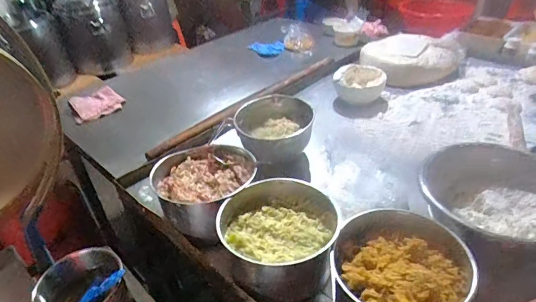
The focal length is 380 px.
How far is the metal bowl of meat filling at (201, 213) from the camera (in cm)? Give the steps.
Edge pixels: (236, 146), (185, 235)
Actual size: about 21.8 cm
Apparent size = sqrt((236 - 185)^2 + (235 - 146)^2) = 103 px
Depth = focal length * actual size / apparent size = 380 * 21.8 / 103 = 80.4 cm
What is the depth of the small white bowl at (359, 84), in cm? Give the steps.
Edge pixels: (332, 82), (386, 82)
Actual size: about 17.3 cm
Apparent size = 386 - 332 = 54 px
Depth = focal length * actual size / apparent size = 380 * 17.3 / 54 = 121.7 cm
